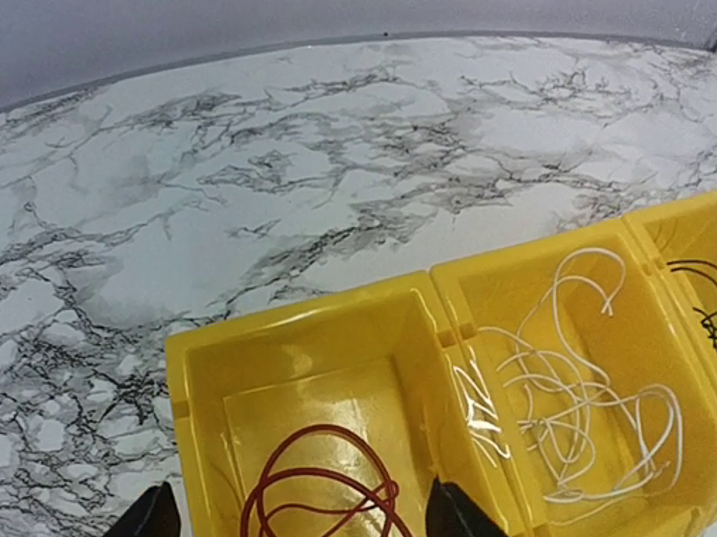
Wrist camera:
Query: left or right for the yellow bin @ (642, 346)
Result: right
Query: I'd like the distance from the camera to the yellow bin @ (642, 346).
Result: 19.7 cm
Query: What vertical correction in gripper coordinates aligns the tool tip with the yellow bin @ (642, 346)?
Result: 3.4 cm down
